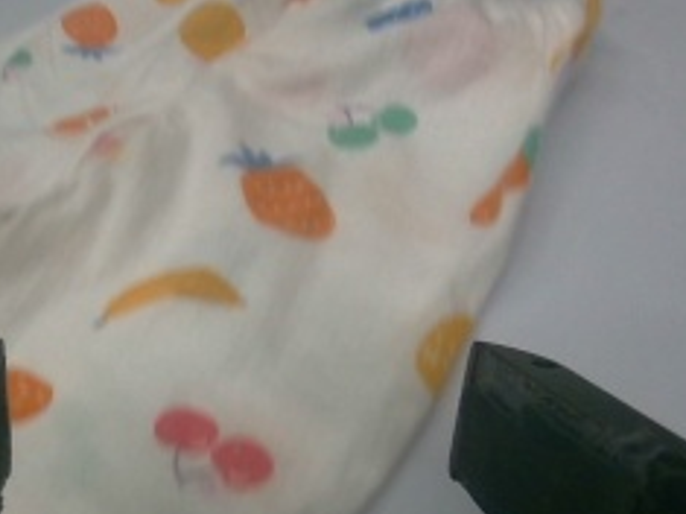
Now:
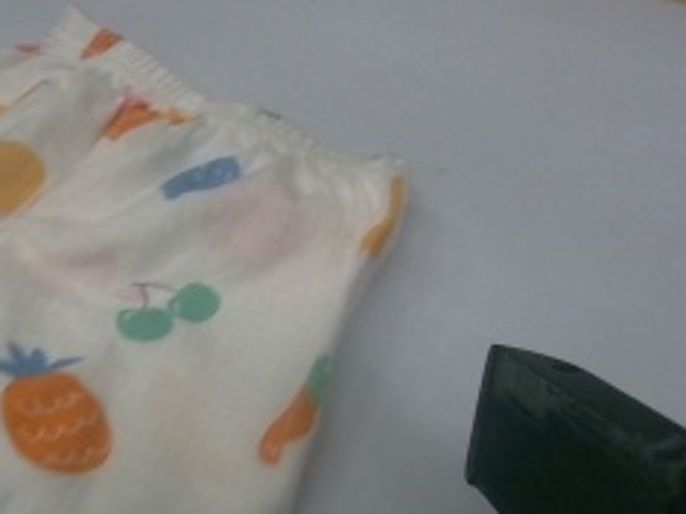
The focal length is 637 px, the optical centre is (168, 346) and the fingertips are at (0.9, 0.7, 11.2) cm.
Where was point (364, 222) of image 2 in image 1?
[555, 41]
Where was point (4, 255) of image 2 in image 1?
[226, 84]
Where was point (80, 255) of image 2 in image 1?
[291, 83]
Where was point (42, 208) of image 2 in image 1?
[255, 48]
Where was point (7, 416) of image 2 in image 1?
[247, 195]
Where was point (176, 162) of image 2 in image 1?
[372, 5]
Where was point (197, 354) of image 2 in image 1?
[401, 158]
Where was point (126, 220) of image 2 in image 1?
[333, 50]
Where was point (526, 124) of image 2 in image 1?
out of view
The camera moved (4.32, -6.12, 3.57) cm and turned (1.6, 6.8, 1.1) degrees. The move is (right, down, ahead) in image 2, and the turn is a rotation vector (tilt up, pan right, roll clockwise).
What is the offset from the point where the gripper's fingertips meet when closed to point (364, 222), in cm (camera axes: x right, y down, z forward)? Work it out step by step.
Match in image 1: (555, 41)
Lens distortion: small
Without the rotation = (555, 41) rotated by (-1.6, -6.8, -1.1) degrees = (449, 74)
Disparity in y = 74 - 222 = -148 px
Pixels from centre = 74 - 346 = -272 px
Depth = (focal length * move down - pixels from centre * move ahead) / disparity = (637 * (-6.12) - (-272) * 3.57) / (-148) = (-3898.44 - (-971.04)) / (-148) = -2927.4 / (-148) = 19.8 cm
Right of the camera = (x - centre x) * depth / focal length = (364 - 168) * 19.8 / 637 = 6.1 cm
Down from the camera = (y - centre y) * depth / focal length = (222 - 346) * 19.8 / 637 = -3.9 cm
Offset = (right, down, depth) - fingertips = (6.1, -3.9, 19.8) - (0.9, 0.7, 11.2) = (5.2, -4.6, 8.6) cm
Is that point where the fingertips would close? no
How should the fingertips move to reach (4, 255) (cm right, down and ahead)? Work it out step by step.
Match in image 1: (226, 84)
Lens distortion: small
Without the rotation = (226, 84) rotated by (-1.6, -6.8, -1.1) degrees = (145, 105)
Disparity in y = 105 - 255 = -150 px
Pixels from centre = 105 - 346 = -241 px
Depth = (focal length * move down - pixels from centre * move ahead) / disparity = (637 * (-6.12) - (-241) * 3.57) / (-150) = (-3898.44 - (-860.37)) / (-150) = -3038.07 / (-150) = 20.3 cm
Right of the camera = (x - centre x) * depth / focal length = (4 - 168) * 20.3 / 637 = -5.2 cm
Down from the camera = (y - centre y) * depth / focal length = (255 - 346) * 20.3 / 637 = -2.9 cm
Offset = (right, down, depth) - fingertips = (-5.2, -2.9, 20.3) - (0.9, 0.7, 11.2) = (-6.1, -3.6, 9.1) cm
Is that point where the fingertips would close? no
